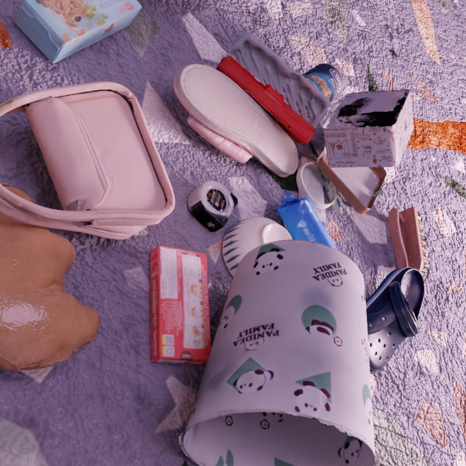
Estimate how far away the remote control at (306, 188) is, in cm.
105.5
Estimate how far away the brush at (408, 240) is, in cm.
114.9
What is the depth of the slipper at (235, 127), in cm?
96.5
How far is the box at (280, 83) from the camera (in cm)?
102.6
